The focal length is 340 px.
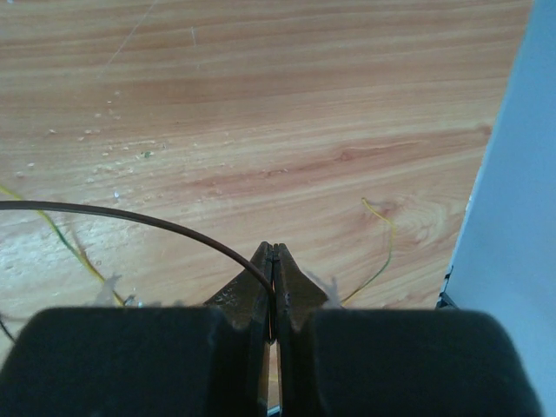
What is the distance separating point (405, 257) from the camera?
30.9 cm

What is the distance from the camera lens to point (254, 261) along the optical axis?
4.65 inches

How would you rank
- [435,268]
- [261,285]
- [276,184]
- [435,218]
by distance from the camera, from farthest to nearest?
[435,268] > [435,218] > [276,184] > [261,285]

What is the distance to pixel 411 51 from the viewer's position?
20.8cm

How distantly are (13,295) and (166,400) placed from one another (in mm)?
196

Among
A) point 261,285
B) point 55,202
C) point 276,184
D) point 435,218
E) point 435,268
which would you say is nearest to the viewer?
point 261,285

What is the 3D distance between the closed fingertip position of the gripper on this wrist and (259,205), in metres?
0.068

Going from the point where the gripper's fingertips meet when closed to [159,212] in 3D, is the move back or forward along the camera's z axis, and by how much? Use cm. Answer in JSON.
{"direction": "forward", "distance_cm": 3.9}

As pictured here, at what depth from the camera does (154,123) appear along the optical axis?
0.165 meters

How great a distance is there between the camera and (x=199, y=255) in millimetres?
212

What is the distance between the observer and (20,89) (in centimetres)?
13.7

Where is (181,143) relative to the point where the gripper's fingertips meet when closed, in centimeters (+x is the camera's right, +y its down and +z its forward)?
(-4.3, -5.2, 2.6)

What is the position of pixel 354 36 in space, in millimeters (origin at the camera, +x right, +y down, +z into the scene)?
(44, -95, 187)

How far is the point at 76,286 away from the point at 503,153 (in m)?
0.381

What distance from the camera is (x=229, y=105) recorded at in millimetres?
176

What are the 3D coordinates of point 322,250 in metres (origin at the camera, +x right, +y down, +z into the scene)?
(0.036, 0.034, 0.258)

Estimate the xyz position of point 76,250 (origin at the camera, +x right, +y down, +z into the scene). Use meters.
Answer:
(-0.105, 0.024, 0.178)

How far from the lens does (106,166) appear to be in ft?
0.540

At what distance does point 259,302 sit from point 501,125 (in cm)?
34.3

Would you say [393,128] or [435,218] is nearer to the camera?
[393,128]

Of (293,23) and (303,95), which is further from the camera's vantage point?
(303,95)

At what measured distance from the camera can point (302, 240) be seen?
0.244 metres

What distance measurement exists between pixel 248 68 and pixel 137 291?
0.477 feet

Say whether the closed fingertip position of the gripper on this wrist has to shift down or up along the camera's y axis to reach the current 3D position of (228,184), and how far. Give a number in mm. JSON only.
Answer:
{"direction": "up", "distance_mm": 32}

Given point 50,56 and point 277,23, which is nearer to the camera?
point 50,56

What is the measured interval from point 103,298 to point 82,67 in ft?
0.419

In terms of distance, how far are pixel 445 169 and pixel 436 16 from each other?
4.66 inches
